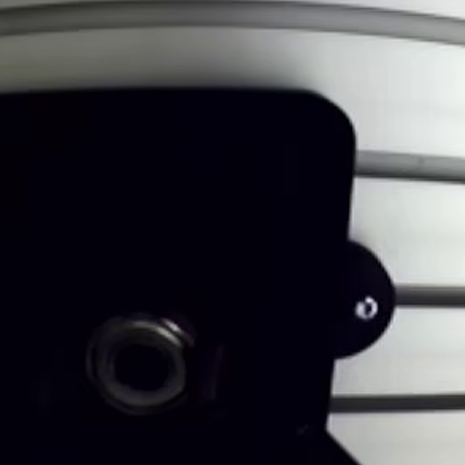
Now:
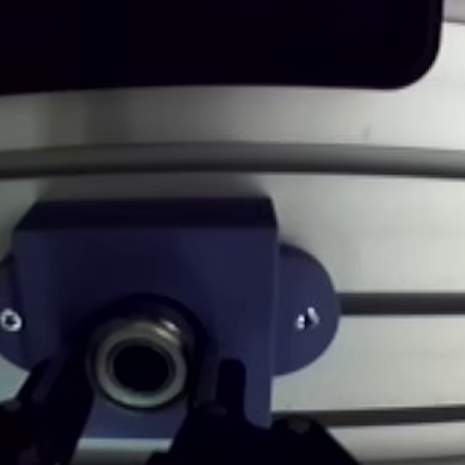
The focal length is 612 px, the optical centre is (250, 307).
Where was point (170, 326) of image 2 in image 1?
moved
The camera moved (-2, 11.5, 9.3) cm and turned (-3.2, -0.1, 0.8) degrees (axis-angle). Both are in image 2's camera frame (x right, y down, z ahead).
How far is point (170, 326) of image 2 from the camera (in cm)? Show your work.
Match in image 1: it moved, so can't triangulate
Depth by eye ≈ 16.8 cm
